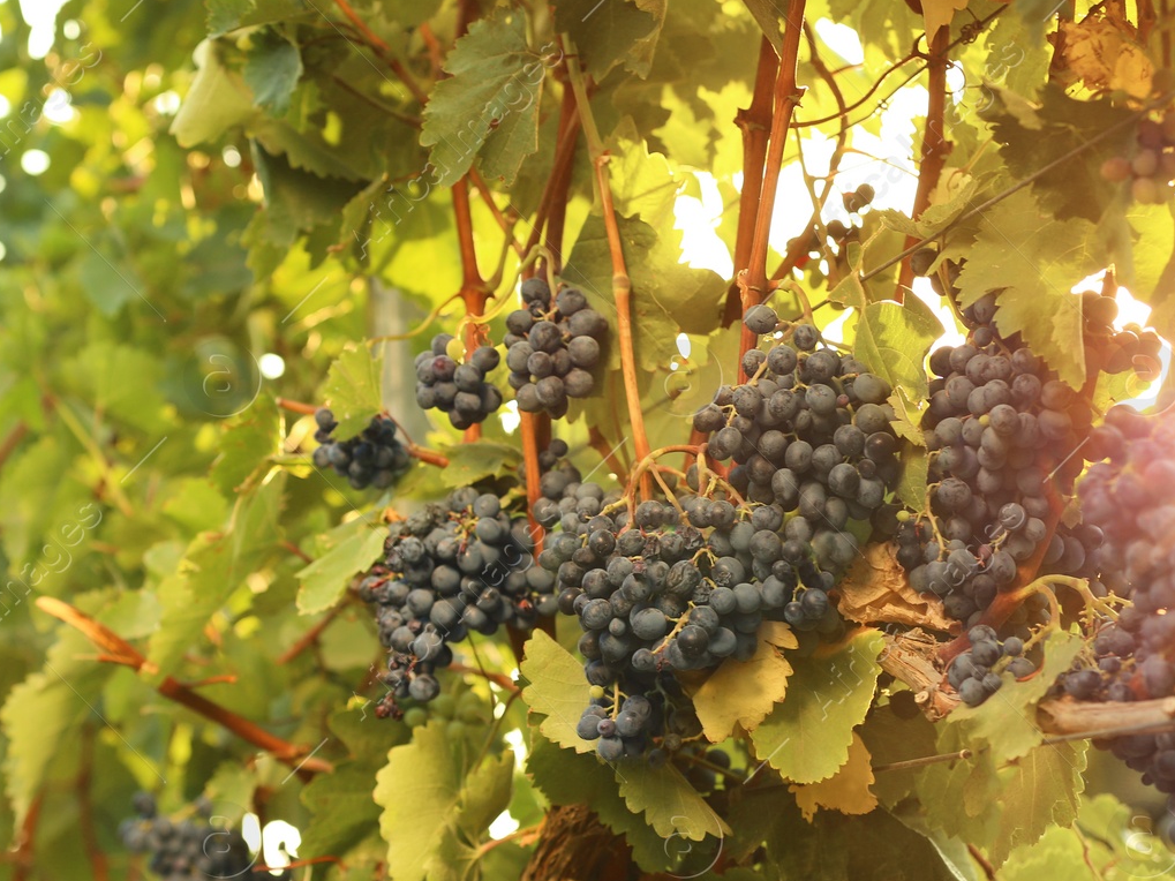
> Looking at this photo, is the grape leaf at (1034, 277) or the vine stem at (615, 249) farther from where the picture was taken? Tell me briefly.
The vine stem sits farther back.
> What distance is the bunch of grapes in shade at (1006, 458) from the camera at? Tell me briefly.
Roughly 97.4cm.
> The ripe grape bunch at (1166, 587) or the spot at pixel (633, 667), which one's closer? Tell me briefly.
The ripe grape bunch at (1166, 587) sits closer.
